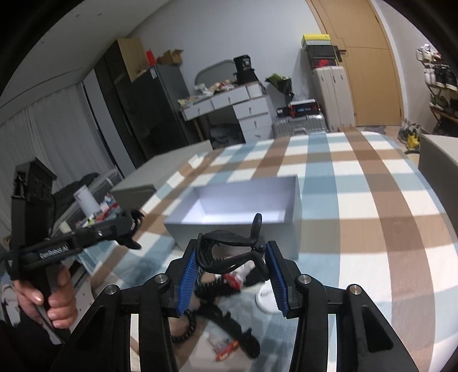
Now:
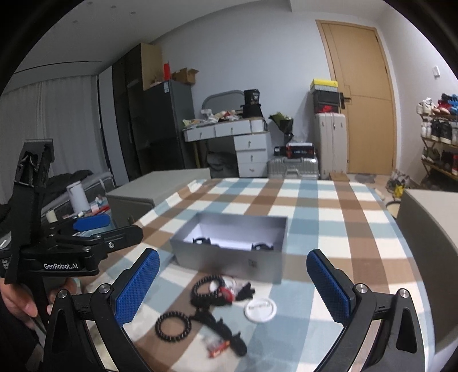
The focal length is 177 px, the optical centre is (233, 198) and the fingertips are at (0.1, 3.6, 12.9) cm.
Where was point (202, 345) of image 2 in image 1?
[209, 347]
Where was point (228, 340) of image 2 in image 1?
[236, 340]
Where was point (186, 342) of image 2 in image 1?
[192, 343]
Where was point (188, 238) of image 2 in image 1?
[187, 218]
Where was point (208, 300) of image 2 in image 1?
[212, 290]
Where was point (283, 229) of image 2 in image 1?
[294, 191]
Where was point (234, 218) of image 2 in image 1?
[239, 186]
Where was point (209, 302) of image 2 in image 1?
[213, 292]
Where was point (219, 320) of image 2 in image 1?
[226, 314]
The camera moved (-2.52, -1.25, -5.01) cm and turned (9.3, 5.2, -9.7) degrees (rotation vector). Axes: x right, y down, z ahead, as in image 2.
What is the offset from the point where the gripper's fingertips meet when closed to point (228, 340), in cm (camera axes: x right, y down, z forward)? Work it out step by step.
In image 1: (236, 340)
Lens distortion: large, but it has little effect on this depth
Corrected for the turn = (236, 340) rotated by (-9.3, -5.2, 9.7) degrees = (188, 393)
Shift in y = 393 - 340 = 53 px
Pixels from centre = 393 - 198 = 195 px
Depth = (focal length * move down - pixels from centre * move ahead) / shift = (177 * (-1.25) - 195 * (-5.01)) / 53 = (-221.25 - (-976.95)) / 53 = 755.7 / 53 = 14.3 cm
Right of the camera: about -0.6 cm
Down from the camera: about 15.1 cm
Offset = (right, down, depth) - fingertips = (-0.6, 15.1, 14.3) - (0.1, 3.6, 12.9) = (-0.7, 11.5, 1.4) cm
Between the fingers? no
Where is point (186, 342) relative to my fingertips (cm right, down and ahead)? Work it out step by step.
In image 1: (192, 343)
Lens distortion: too large to triangulate
Depth: about 15.8 cm
Right of the camera: about -5.8 cm
Down from the camera: about 17.8 cm
Offset = (right, down, depth) - fingertips = (-5.8, 17.8, 15.8) - (0.1, 3.6, 12.9) = (-5.9, 14.2, 2.9) cm
Between the fingers? no
